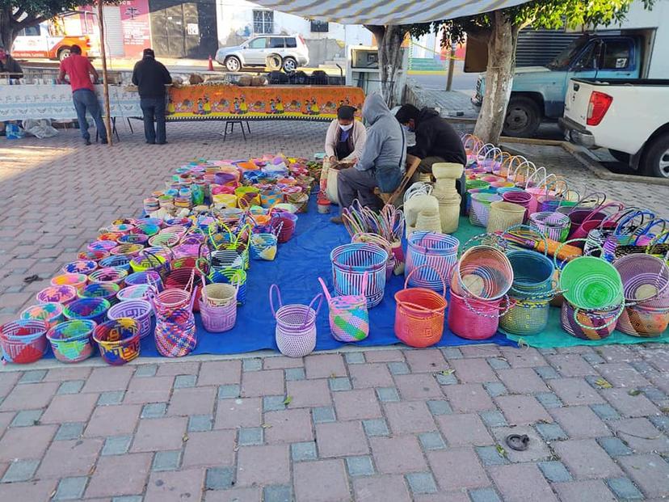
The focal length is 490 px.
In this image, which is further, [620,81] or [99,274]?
[620,81]

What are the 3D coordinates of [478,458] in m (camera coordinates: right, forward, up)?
(0.69, 2.36, -1.00)

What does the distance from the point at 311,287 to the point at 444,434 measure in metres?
1.80

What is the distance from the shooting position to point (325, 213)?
5.71m

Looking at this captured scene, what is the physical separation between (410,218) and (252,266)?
1461 mm

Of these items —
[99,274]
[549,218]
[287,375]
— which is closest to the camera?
[287,375]

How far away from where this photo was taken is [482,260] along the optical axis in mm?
3682

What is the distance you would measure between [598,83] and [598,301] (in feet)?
17.9

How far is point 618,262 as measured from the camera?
3.58 m

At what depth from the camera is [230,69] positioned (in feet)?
71.7

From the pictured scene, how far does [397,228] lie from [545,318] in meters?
1.53

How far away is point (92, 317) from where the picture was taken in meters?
3.18

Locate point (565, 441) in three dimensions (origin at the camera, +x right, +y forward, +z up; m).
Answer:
(1.16, 2.47, -0.96)

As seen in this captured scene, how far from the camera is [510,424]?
259 centimetres

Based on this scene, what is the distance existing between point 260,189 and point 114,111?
17.2 feet

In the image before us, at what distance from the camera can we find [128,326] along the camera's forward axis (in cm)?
314

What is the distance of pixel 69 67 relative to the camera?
28.5 ft

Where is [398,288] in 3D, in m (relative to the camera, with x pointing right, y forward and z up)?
(0.53, 4.03, -0.31)

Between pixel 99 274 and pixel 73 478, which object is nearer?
pixel 73 478

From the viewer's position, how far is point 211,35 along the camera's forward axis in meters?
26.7

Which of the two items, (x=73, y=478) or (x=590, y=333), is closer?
(x=73, y=478)

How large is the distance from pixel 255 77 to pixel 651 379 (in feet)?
28.9

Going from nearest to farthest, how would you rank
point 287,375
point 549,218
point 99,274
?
point 287,375, point 99,274, point 549,218
